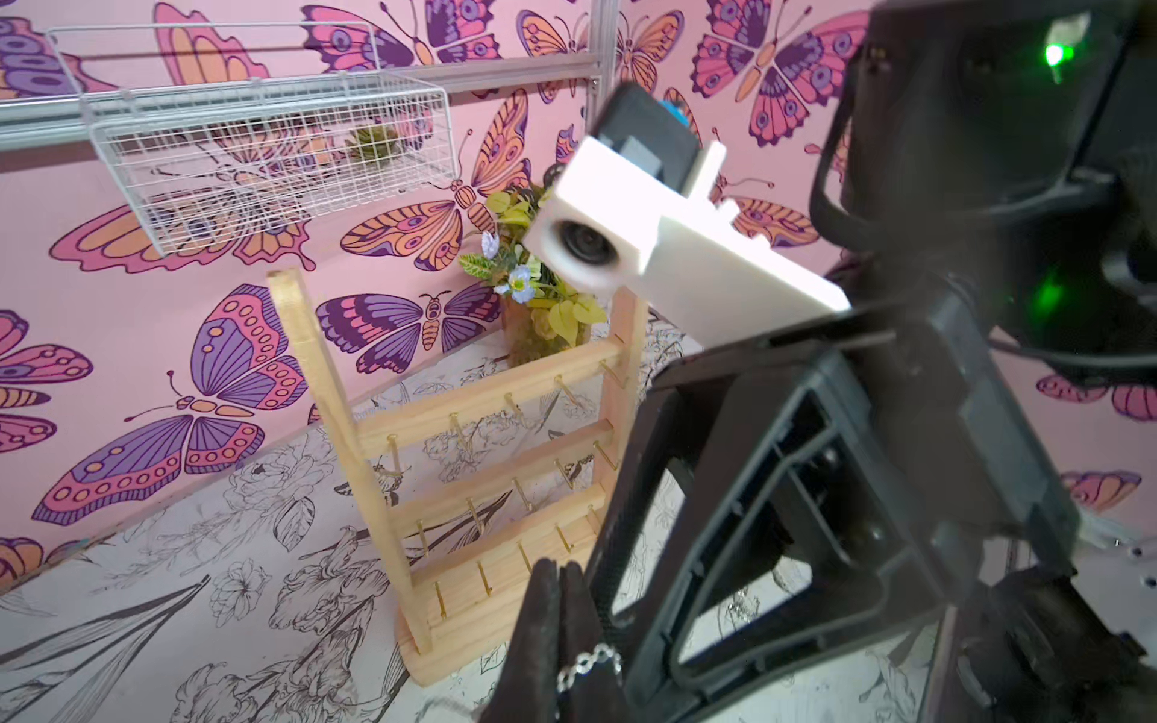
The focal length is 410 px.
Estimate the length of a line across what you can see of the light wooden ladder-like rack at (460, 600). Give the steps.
True span ≈ 21.9 cm
Edge pixels: (347, 479), (637, 374)
Span in pixels = √((637 − 347)² + (479 − 374)²) = 308 px
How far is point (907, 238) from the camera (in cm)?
13.3
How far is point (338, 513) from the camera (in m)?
0.50
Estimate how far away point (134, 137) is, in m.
0.38
